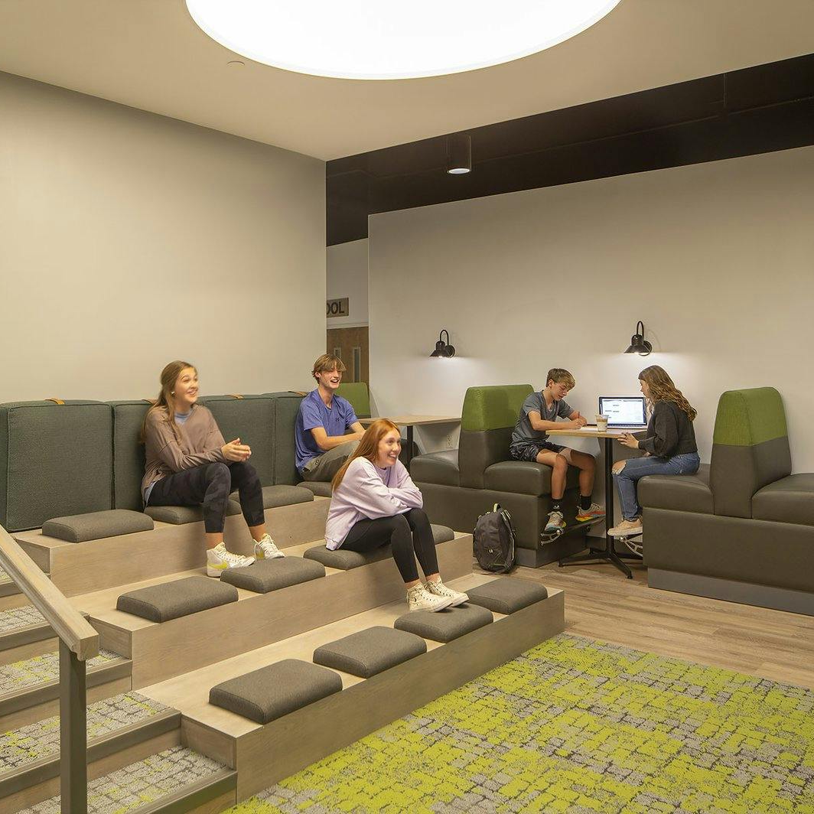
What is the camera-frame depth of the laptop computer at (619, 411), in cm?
686.7
